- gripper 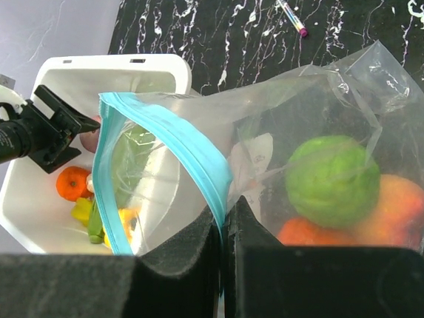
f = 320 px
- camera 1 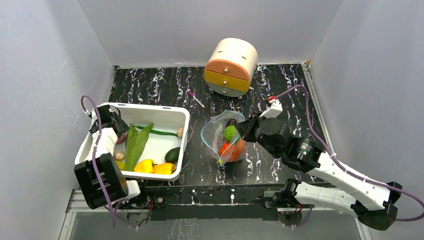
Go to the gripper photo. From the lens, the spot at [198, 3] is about 62.2cm away.
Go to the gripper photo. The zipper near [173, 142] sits 11.4cm from the camera.
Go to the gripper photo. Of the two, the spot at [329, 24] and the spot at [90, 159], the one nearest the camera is the spot at [329, 24].
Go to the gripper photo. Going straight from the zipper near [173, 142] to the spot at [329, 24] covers 40.3cm.
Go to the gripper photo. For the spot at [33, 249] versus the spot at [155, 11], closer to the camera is the spot at [33, 249].
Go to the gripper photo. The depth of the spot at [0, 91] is 53.1cm.
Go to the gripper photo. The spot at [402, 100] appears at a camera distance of 33.1cm.
